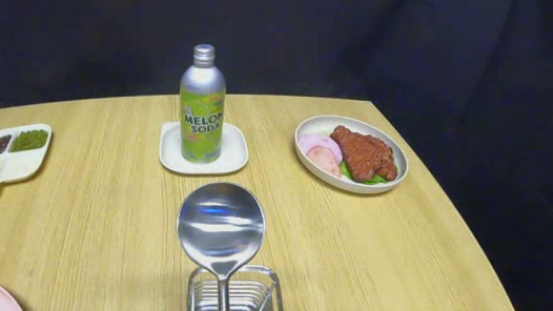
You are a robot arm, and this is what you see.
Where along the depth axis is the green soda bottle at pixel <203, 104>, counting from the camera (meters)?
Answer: 0.440 m from the camera.
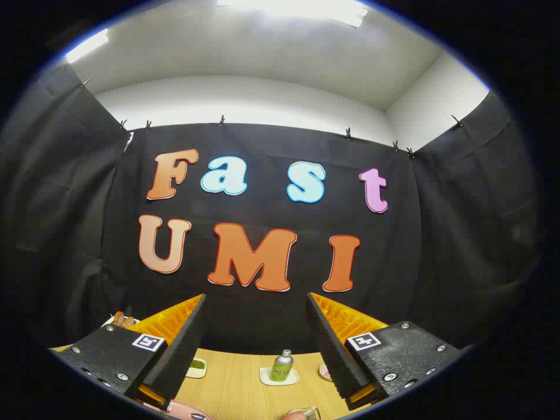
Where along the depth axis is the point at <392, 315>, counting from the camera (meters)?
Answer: 0.737 m from the camera.
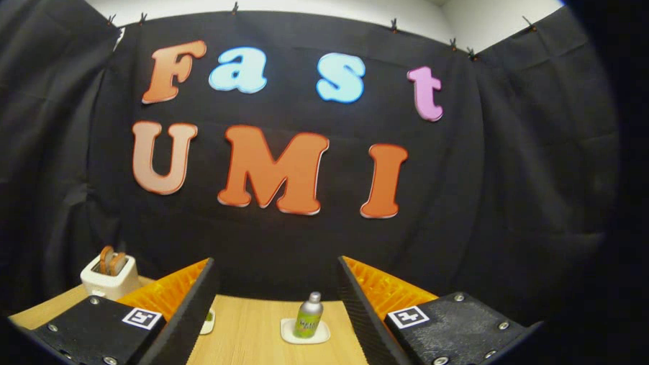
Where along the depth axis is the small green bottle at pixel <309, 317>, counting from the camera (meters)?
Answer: 0.485 m from the camera.
